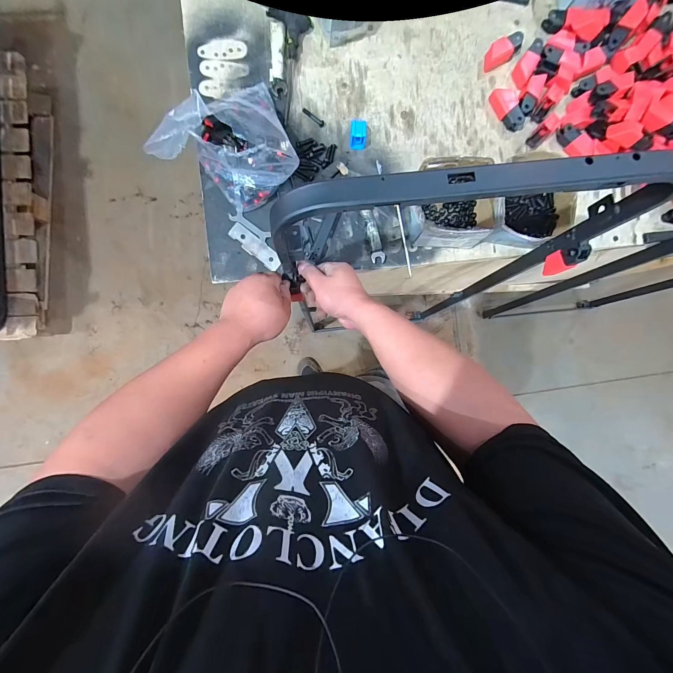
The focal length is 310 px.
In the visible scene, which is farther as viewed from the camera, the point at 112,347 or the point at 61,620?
the point at 112,347

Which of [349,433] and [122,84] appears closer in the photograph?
[349,433]

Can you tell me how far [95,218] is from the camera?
1.380 m

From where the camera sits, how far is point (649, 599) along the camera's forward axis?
16.4 centimetres

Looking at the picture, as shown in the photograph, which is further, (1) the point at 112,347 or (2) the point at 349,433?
(1) the point at 112,347

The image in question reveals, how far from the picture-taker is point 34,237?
51.25 inches

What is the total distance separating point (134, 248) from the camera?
1.367 meters

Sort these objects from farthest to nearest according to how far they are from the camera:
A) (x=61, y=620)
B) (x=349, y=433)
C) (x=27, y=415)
1. (x=27, y=415)
2. (x=349, y=433)
3. (x=61, y=620)

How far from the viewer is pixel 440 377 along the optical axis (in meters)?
0.358

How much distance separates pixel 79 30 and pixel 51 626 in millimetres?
2273

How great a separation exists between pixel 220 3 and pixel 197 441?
855 mm

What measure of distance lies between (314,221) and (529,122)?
525mm

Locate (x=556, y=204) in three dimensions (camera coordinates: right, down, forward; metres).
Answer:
(0.455, -0.272, 0.635)

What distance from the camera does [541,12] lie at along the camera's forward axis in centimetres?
69.1

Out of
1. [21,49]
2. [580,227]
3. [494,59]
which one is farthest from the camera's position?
[21,49]

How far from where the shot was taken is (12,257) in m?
1.221

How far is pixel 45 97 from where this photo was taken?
1.358m

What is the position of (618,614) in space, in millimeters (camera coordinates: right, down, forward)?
(145, 143, 158)

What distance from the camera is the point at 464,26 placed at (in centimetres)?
67.6

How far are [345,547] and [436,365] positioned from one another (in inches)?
8.77

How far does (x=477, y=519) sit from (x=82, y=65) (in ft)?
7.303

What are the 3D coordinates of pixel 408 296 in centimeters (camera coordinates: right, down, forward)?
(33.7, -18.5, 143.7)

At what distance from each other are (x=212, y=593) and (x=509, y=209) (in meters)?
0.759
